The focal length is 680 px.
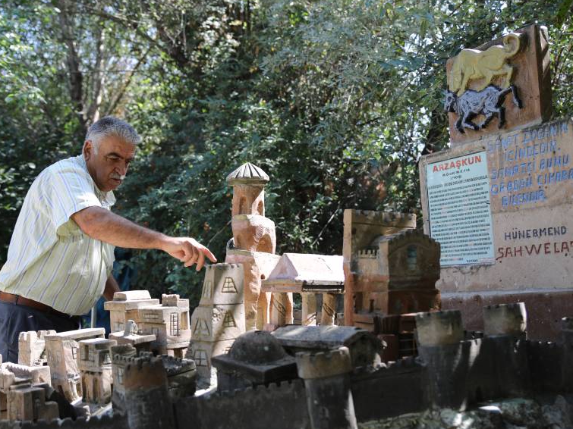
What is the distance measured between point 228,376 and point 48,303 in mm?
1597

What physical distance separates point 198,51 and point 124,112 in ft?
14.2

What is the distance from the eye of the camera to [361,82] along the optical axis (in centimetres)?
1061

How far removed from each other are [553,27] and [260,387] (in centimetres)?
624

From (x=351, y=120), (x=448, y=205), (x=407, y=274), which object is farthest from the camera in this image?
(x=351, y=120)

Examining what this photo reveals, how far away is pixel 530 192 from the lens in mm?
5525

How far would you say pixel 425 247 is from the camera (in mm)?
5455

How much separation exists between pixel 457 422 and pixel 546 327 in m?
1.90

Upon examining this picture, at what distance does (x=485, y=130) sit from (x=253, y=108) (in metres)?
6.89

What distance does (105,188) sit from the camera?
4.74 meters

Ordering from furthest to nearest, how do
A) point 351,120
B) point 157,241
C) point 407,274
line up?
1. point 351,120
2. point 407,274
3. point 157,241

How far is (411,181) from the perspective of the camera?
37.5 feet

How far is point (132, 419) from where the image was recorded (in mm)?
3230

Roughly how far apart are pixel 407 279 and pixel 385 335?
73cm

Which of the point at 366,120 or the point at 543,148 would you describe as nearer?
the point at 543,148

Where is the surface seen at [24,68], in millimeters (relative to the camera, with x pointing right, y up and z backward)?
(-5179, 2893, -13041)

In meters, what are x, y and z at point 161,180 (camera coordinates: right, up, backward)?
(-2.66, 0.73, -14.22)

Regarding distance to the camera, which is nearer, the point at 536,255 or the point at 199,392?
the point at 199,392

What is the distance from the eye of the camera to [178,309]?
17.6 feet

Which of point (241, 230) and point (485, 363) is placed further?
point (241, 230)

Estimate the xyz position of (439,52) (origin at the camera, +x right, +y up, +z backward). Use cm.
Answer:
(187, 199, -845)

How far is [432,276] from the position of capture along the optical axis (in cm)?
549

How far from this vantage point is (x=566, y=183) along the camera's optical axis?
206 inches
